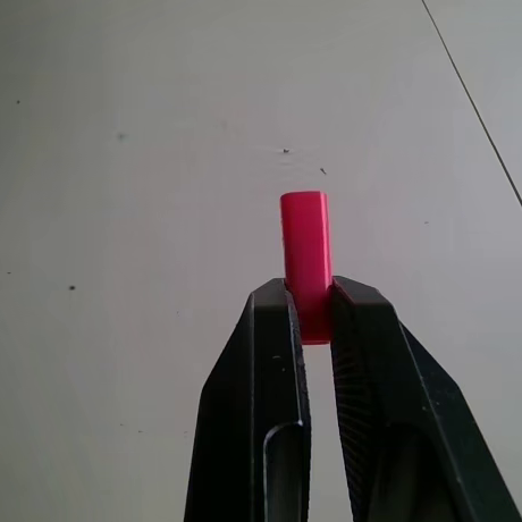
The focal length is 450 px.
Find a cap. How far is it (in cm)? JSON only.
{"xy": [305, 245], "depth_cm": 9.6}
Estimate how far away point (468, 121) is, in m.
0.255
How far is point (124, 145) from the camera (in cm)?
21.1
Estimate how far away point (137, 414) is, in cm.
15.1
